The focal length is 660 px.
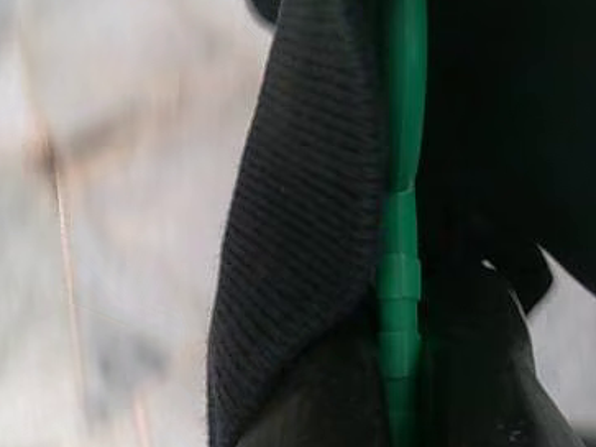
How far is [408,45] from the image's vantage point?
7.9 centimetres

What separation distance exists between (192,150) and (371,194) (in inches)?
24.83

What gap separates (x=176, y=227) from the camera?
26.45 inches

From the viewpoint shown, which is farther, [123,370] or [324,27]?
[123,370]

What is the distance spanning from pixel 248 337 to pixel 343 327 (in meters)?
0.011

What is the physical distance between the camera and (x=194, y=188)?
677 millimetres

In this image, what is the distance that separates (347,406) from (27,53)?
82.7 centimetres

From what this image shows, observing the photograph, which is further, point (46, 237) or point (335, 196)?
point (46, 237)

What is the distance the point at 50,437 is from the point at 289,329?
70.2 centimetres

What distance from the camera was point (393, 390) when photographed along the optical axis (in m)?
0.071

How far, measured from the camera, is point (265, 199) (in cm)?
8.0

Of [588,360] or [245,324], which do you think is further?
[588,360]

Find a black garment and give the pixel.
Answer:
(559, 130)

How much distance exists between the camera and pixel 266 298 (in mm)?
76

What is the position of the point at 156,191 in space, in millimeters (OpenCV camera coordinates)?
(-143, -31, 685)

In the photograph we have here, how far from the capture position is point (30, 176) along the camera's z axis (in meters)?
0.730

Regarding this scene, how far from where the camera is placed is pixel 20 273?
2.387ft

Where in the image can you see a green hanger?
(403, 148)

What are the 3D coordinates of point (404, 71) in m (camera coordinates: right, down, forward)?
(0.013, -0.018, 0.079)
